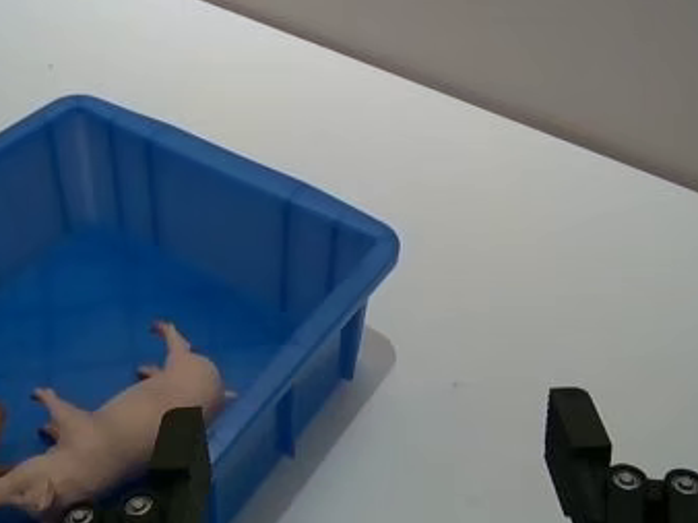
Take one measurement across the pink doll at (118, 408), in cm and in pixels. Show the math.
Actual span: about 8.6 cm
Edge pixels: (2, 507), (191, 347)
Span in the image = sqrt((191 - 2)^2 + (507 - 347)^2) = 248 px
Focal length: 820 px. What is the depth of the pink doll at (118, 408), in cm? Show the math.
Depth = focal length * actual span / span in the image = 820 * 8.6 / 248 = 28.4 cm
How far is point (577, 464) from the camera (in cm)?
15.6
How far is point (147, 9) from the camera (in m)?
0.608
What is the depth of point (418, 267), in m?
0.421
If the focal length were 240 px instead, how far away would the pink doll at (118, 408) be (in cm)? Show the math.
Depth = focal length * actual span / span in the image = 240 * 8.6 / 248 = 8.3 cm
